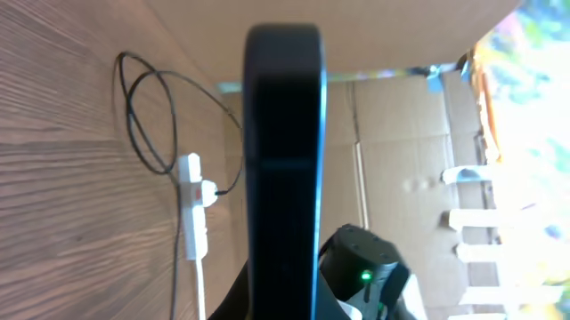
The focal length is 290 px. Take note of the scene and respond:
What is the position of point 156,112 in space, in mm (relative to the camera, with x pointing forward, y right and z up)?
(493, -221, 83)

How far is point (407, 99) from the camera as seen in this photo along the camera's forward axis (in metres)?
0.958

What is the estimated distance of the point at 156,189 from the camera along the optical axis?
0.465 meters

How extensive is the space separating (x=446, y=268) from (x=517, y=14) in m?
0.881

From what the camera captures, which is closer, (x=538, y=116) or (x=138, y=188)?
(x=138, y=188)

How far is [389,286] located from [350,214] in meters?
0.702

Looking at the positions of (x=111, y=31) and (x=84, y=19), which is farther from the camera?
(x=111, y=31)

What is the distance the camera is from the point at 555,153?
36.57 inches

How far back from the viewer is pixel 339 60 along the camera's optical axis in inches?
32.98

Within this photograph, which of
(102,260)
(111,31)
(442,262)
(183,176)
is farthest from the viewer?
(442,262)

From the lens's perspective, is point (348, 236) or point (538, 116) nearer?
point (348, 236)

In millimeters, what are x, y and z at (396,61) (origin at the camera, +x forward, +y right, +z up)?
(879, 338, 302)

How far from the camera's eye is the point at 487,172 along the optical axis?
3.057ft

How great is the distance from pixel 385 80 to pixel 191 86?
2.060 ft

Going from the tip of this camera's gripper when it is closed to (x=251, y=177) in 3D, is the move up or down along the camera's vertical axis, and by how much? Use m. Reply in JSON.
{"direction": "up", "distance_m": 0.031}

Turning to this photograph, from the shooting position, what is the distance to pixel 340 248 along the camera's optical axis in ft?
0.803

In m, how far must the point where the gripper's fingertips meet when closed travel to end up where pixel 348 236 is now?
0.176

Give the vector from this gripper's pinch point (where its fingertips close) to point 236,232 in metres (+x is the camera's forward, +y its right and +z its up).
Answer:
(0.878, -0.165, -0.208)

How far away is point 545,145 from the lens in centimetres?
93.2

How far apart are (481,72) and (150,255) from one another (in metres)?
1.091

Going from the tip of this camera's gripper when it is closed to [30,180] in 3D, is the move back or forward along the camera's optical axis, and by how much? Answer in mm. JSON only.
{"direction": "forward", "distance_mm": 149}

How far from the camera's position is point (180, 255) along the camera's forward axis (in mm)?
527

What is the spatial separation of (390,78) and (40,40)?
92.0 centimetres

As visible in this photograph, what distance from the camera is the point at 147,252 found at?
41.8 centimetres

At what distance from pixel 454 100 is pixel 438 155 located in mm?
189

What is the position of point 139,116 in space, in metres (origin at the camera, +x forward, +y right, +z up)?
(0.435, -0.221, 0.068)

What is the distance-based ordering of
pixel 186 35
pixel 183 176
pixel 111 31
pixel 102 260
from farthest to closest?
pixel 186 35 → pixel 183 176 → pixel 111 31 → pixel 102 260
